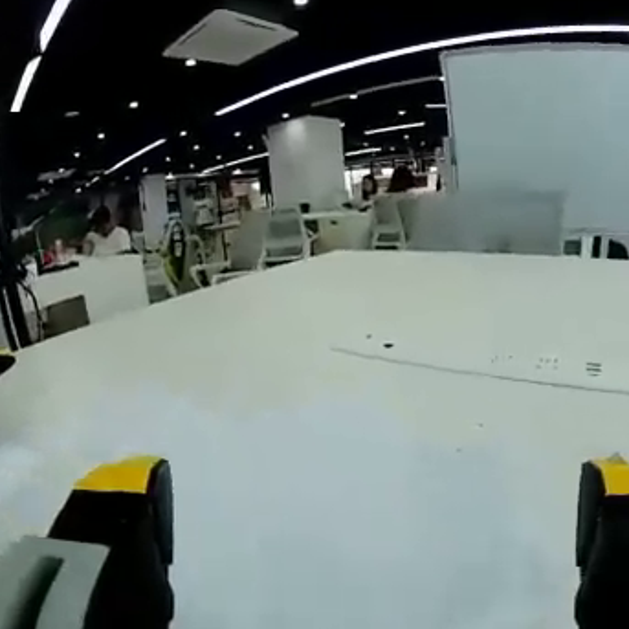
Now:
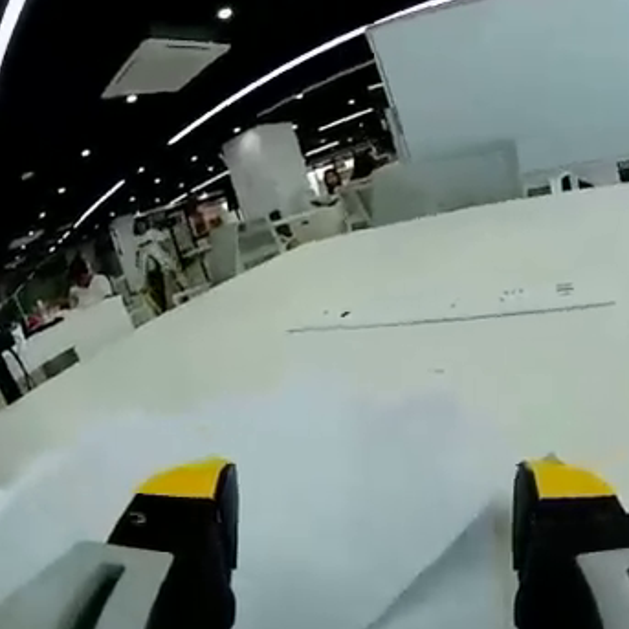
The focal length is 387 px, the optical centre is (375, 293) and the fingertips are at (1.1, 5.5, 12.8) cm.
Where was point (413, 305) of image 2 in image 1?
[451, 350]
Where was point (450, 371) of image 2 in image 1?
[484, 429]
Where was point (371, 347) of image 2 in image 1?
[407, 386]
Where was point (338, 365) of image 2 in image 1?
[375, 398]
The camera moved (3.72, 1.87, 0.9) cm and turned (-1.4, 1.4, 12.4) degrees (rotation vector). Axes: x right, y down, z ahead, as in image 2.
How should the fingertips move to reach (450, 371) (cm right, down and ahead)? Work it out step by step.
Match in image 1: (484, 429)
Lens distortion: too large to triangulate
Estimated depth ~ 22.1 cm
Right of the camera ~ 4.4 cm
Down from the camera ~ 4.6 cm
From the fingertips = (right, down, depth) - fingertips = (4.4, 4.6, 22.1) - (1.1, 5.5, 12.8) = (3.3, -0.9, 9.3) cm
If I closed now, would that point be between the fingertips? no
